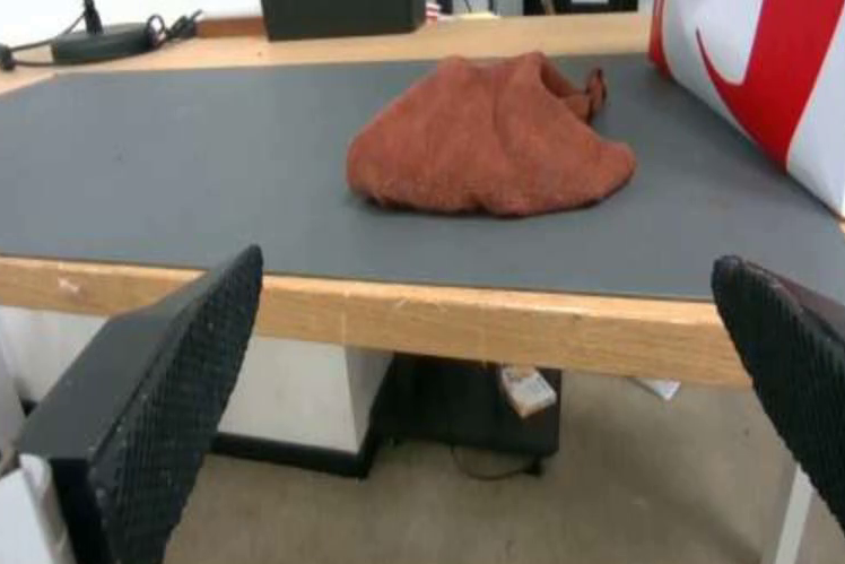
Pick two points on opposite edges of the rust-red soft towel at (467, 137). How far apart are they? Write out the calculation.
True span ≈ 13.2 cm
Opposite edges: (352, 144), (593, 130)
Span in pixels = √((593 - 352)² + (144 - 130)²) = 241 px
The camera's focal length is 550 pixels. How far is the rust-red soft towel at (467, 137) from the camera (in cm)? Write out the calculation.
Depth = focal length · true span / span in pixels = 550 · 13.2 / 241 = 30.1 cm
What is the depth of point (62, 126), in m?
0.504
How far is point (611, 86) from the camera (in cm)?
47.7
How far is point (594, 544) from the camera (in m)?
1.043
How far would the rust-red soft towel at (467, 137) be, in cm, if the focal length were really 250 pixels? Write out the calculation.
Depth = focal length · true span / span in pixels = 250 · 13.2 / 241 = 13.7 cm
